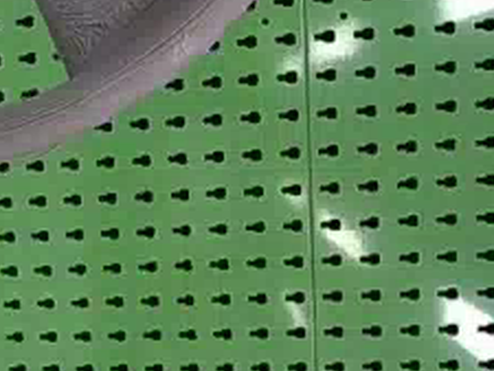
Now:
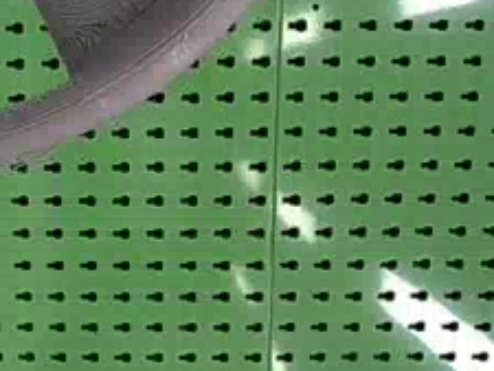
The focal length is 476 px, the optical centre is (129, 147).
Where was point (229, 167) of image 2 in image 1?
[260, 192]
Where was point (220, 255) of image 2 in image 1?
[255, 287]
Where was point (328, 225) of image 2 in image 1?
[374, 250]
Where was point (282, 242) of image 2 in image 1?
[323, 271]
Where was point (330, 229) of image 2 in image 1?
[377, 255]
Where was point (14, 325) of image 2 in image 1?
[39, 367]
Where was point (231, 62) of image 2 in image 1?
[255, 80]
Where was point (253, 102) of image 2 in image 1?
[282, 120]
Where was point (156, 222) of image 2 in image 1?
[185, 253]
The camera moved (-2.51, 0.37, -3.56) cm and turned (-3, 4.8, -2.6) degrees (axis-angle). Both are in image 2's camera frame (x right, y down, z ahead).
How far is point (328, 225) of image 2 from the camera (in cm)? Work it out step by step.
Same point in image 1: (374, 250)
Lens distortion: small
With the camera's turn undone = (374, 250) rotated by (3, -4.8, 2.6) degrees = (319, 230)
Parallax in x = 319 − 328 = -9 px, too small to triangulate
Depth ≈ 69.7 cm
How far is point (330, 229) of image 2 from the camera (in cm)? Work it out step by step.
Same point in image 1: (377, 255)
Lens distortion: small
With the camera's turn undone = (377, 255) rotated by (3, -4.8, 2.6) degrees = (322, 235)
Parallax in x = 322 − 330 = -8 px, too small to triangulate
Depth ≈ 70.3 cm
